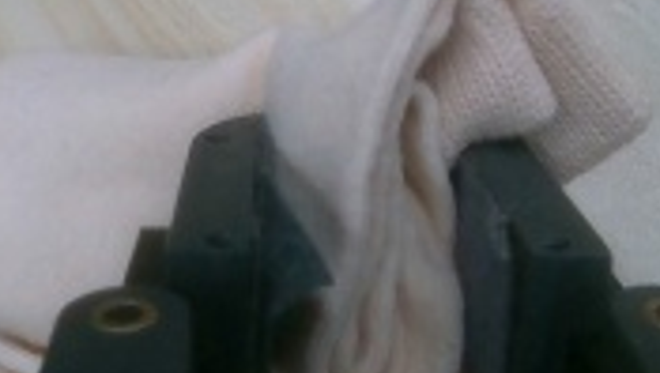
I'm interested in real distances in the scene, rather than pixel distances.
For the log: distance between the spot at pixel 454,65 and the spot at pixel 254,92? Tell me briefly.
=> Somewhere around 22 mm.
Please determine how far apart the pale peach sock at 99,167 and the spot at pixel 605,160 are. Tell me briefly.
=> Around 72 mm.
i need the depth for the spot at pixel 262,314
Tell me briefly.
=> 74 mm or so.
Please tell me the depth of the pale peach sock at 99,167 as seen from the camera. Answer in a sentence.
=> That's 92 mm.
